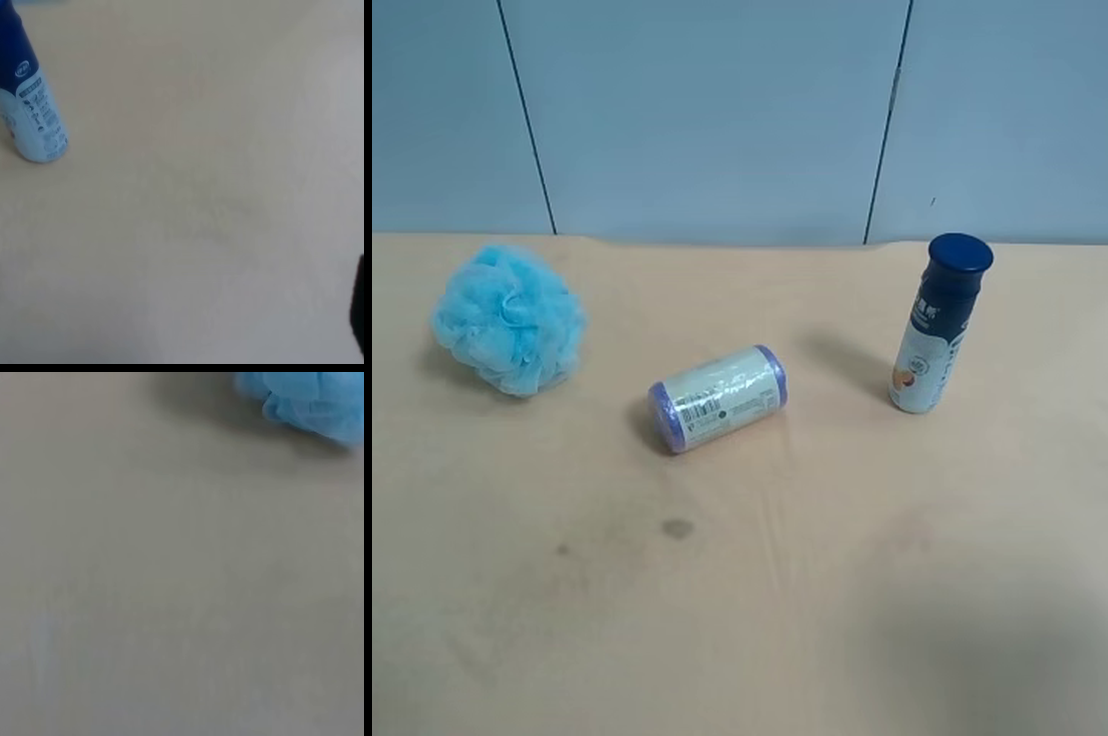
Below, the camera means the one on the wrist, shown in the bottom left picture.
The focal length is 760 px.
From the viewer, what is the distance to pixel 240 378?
0.461 meters

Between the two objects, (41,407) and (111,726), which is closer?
(111,726)

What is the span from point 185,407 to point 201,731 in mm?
215

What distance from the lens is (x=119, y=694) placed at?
14.92 inches

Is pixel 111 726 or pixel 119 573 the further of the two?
pixel 119 573

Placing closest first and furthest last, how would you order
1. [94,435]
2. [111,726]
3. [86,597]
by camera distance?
[111,726], [86,597], [94,435]

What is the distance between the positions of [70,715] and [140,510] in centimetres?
12.9

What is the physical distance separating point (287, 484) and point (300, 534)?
0.119 feet

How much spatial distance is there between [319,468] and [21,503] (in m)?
0.180

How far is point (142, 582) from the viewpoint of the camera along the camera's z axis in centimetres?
41.5

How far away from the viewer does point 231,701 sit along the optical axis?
1.242ft

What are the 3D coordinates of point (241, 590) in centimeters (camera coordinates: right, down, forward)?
(3.3, 2.0, 41.4)

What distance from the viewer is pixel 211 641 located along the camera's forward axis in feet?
1.301

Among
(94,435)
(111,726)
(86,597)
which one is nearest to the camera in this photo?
(111,726)

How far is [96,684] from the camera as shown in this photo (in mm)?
382

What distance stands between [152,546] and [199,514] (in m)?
0.036

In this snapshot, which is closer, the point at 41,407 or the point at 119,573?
the point at 119,573

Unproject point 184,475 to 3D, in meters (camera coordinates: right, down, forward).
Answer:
(0.001, -0.047, 0.456)

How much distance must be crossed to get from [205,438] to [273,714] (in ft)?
0.598

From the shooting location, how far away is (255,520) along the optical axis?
0.440m

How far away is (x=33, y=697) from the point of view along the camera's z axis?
377mm

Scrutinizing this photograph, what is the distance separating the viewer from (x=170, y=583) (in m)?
0.415

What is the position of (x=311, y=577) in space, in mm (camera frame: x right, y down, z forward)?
(71, 13, 420)
